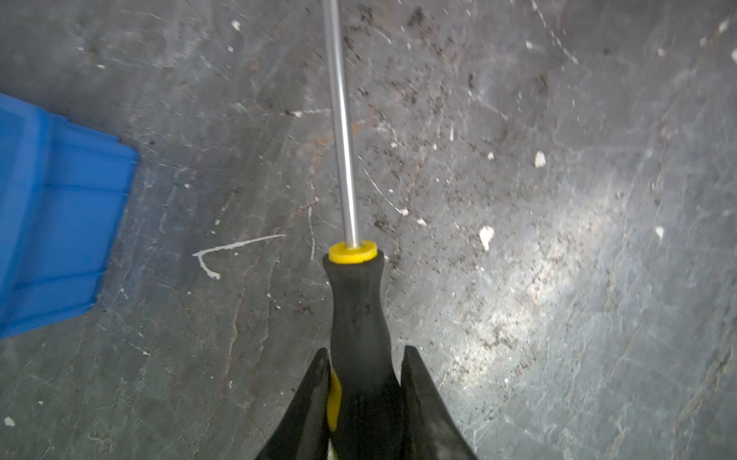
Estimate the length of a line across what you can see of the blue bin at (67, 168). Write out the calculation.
True size ~ 12.2 cm
Opposite edges: (68, 122), (68, 317)
Size in pixels = 317 - 122 = 195 px
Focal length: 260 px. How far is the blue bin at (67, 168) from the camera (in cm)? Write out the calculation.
Distance from the camera = focal length * true size / size in pixels = 260 * 12.2 / 195 = 16.3 cm
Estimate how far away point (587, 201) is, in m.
0.14
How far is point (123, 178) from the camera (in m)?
0.18
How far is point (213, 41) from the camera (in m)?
0.18
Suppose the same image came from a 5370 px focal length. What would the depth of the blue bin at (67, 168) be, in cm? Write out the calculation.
Distance from the camera = focal length * true size / size in pixels = 5370 * 12.2 / 195 = 336.0 cm
